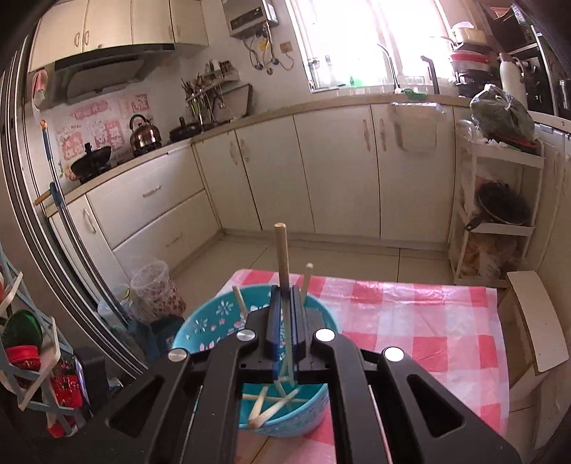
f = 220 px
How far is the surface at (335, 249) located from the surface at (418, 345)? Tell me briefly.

They're about 38.1in apart.

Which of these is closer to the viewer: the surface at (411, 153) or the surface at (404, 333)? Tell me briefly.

Pretty sure it's the surface at (404, 333).

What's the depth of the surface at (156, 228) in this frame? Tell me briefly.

Roughly 44.3in from the viewpoint.

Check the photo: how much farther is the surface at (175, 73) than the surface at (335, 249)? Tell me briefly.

9.5in.

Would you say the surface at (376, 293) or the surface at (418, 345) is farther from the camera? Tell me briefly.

The surface at (376, 293), I'd say.

